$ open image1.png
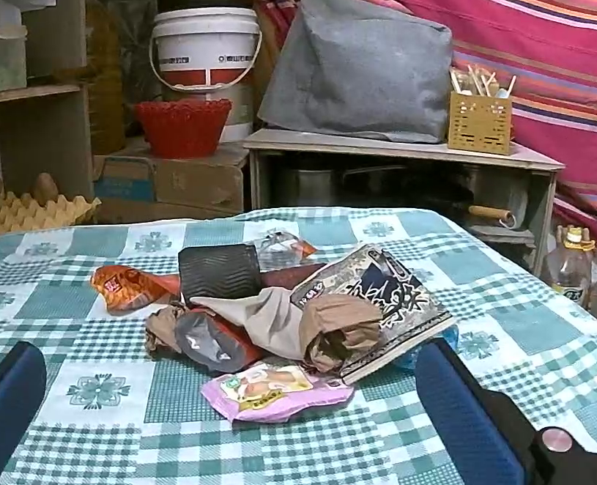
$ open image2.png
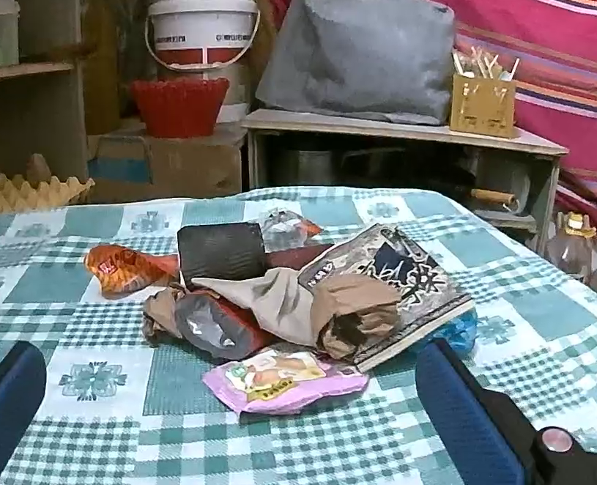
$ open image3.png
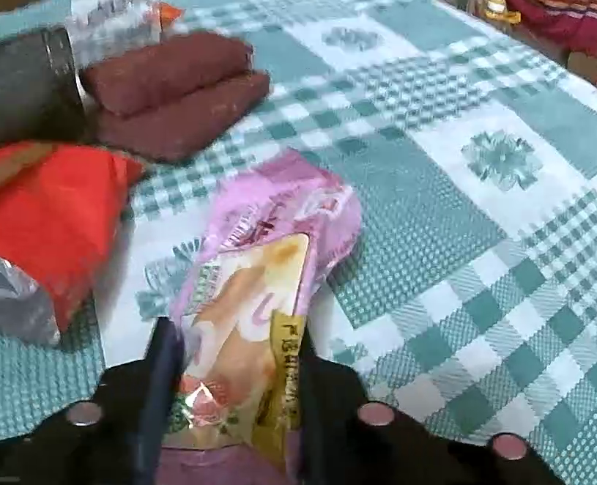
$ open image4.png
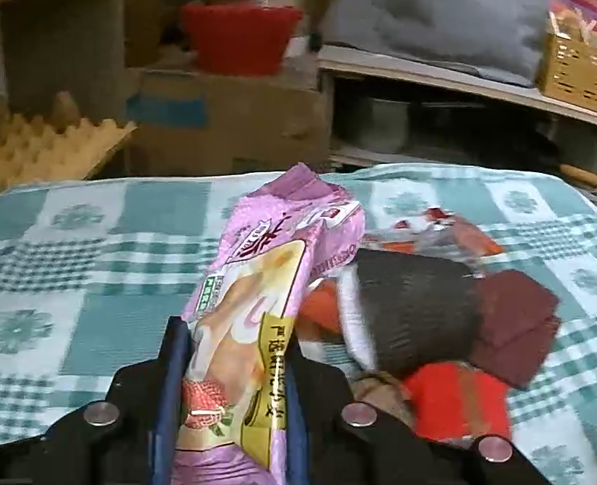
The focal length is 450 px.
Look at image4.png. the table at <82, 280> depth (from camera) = 30.6 centimeters
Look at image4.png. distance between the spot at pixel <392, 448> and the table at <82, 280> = 29.5 centimeters
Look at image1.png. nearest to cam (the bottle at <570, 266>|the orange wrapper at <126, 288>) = the orange wrapper
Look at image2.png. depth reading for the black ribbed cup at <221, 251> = 38.1 centimeters
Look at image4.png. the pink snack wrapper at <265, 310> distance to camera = 10.7 centimeters
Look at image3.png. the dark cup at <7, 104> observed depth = 15.5 centimeters
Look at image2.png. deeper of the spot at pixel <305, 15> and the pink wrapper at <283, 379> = the spot at pixel <305, 15>
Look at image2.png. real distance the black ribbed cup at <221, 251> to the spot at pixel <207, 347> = 9.9 centimeters
